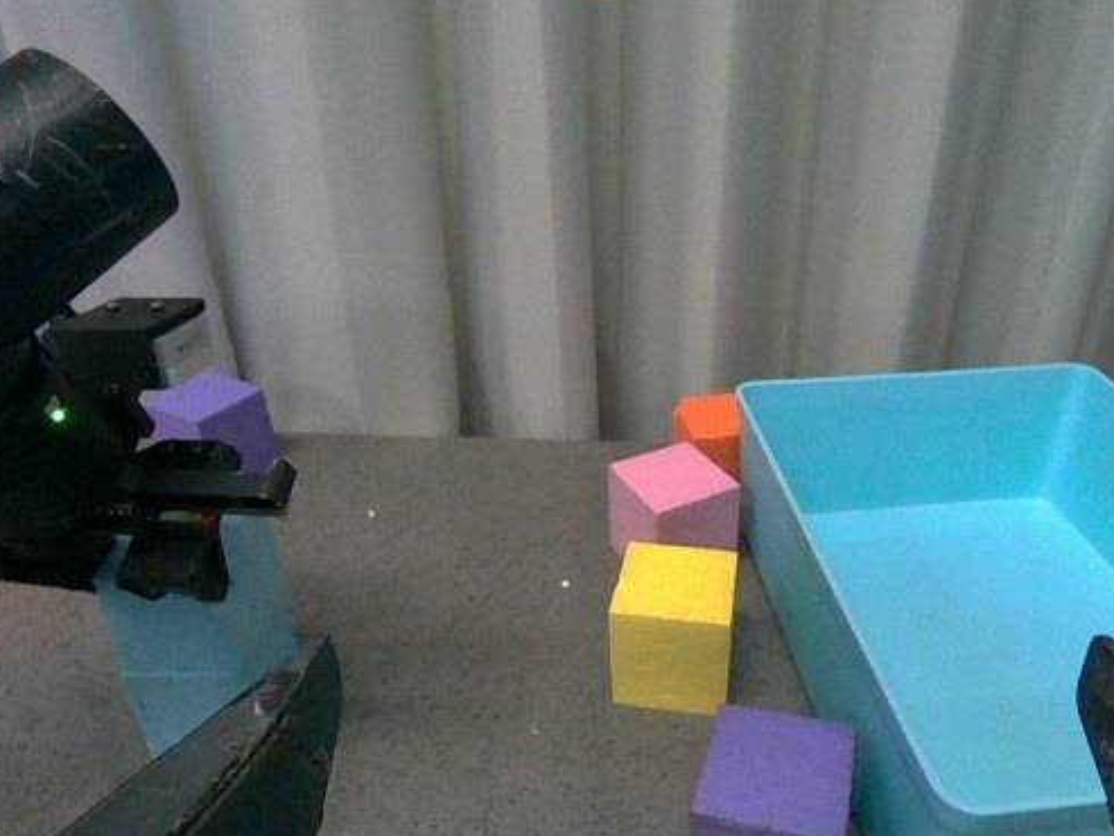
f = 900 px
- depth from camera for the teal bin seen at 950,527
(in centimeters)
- Roughly 61 cm from the viewpoint.
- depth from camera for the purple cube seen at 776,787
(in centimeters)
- Roughly 35 cm from the viewpoint.
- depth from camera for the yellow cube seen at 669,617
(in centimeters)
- Roughly 43 cm from the viewpoint.
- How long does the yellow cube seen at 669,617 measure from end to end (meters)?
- I'd put the yellow cube seen at 669,617 at 0.08 m.
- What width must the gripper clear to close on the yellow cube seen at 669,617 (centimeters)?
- Looks like 6 cm.
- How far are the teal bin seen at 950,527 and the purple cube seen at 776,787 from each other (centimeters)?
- Around 31 cm, point to point.
